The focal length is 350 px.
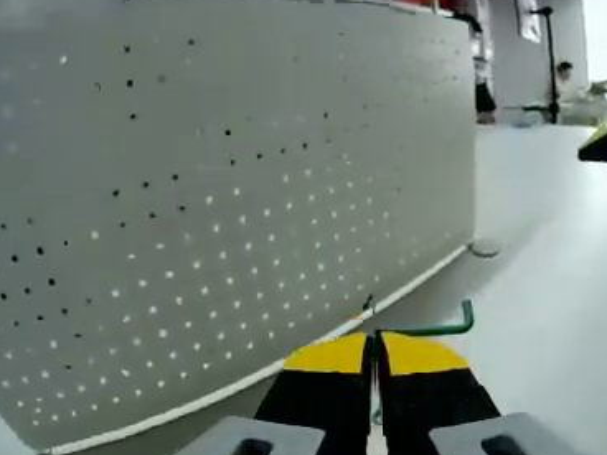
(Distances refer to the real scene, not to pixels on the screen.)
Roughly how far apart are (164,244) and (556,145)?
4.674 feet

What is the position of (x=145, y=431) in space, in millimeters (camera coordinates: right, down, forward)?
(-172, 216, 295)

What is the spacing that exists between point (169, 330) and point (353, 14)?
0.36m

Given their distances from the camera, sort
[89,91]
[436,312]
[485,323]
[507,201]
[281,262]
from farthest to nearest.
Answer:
[507,201], [436,312], [485,323], [281,262], [89,91]

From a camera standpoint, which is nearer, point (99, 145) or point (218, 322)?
point (99, 145)

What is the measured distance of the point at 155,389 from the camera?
0.30 metres

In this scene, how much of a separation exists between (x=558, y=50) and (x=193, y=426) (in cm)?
577.4

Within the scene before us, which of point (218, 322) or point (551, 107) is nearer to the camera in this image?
point (218, 322)

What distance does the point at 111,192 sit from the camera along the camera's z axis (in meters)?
0.24

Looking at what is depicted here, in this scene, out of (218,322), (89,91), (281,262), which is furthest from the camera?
(281,262)

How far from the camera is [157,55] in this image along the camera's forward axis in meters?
0.23

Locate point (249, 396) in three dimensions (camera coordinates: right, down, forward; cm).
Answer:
(-6.3, 18.0, 34.1)

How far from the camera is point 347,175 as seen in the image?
1.196 feet

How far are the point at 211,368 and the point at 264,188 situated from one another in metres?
0.19

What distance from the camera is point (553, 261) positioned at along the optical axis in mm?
447

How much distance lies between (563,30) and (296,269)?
5.66 m

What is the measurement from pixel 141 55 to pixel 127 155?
0.08 m

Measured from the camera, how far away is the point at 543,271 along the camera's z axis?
1.424 feet

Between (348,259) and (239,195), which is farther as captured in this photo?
(348,259)

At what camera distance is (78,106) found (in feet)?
0.68

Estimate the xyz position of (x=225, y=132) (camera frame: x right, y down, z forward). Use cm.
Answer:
(-6.7, -7.6, 28.0)

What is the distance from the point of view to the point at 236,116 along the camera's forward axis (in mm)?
281

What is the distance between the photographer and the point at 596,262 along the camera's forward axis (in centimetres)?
40.4
